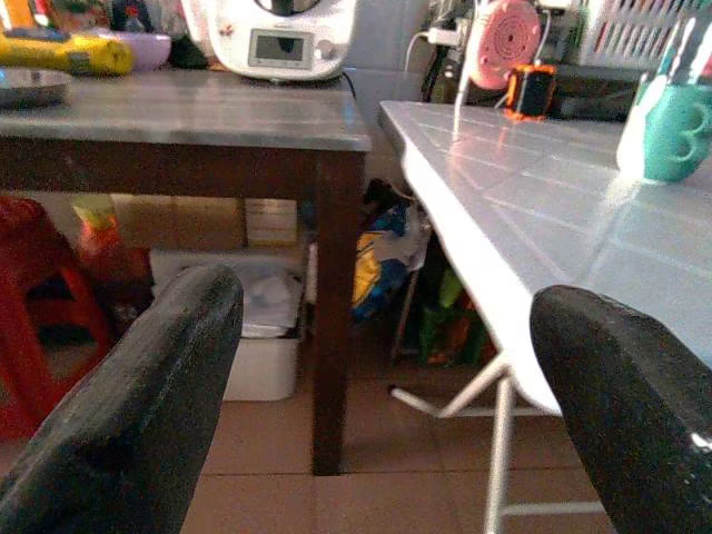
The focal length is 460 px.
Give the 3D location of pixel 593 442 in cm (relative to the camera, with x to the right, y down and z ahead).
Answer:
(4.1, 3.1, 7.9)

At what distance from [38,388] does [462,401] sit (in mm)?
791

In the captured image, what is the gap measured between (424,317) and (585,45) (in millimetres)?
635

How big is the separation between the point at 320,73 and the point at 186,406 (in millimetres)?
854

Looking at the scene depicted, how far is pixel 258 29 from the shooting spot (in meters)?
0.842

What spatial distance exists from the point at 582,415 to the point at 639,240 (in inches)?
11.40

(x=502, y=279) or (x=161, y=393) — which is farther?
(x=502, y=279)

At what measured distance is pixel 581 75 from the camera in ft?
2.741

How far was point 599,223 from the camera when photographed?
1.139ft

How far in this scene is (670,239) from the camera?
0.328 meters

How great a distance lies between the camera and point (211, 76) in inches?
35.39

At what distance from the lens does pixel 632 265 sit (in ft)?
0.932

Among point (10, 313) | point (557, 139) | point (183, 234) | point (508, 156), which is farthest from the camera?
point (183, 234)

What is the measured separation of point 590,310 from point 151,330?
0.076m

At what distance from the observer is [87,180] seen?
0.570m

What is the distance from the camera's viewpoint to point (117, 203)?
1.014 meters

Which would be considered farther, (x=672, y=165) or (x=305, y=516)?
(x=305, y=516)

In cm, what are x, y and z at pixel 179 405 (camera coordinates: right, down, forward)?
(-2.7, 2.1, 6.7)

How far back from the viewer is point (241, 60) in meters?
0.829

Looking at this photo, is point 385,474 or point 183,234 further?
point 183,234

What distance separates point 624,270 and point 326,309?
476mm

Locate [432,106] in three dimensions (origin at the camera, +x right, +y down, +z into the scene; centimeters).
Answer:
(13.1, -28.4, 81.6)

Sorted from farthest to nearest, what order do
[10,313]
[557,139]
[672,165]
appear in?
[10,313], [557,139], [672,165]
